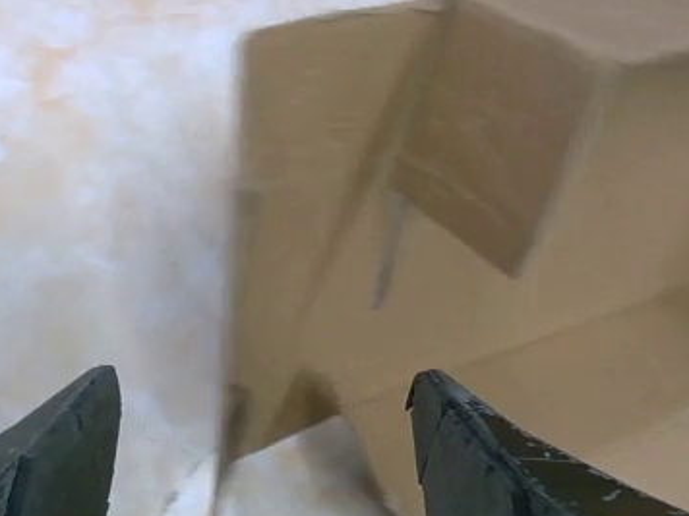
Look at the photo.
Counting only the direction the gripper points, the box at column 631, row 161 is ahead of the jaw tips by 0.143m.
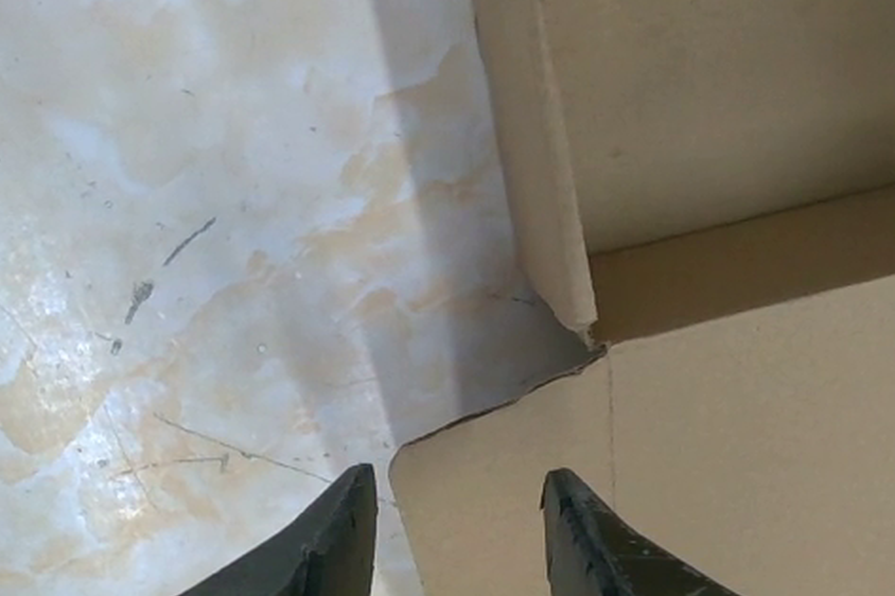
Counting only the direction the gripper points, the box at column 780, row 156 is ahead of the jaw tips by 0.119m.
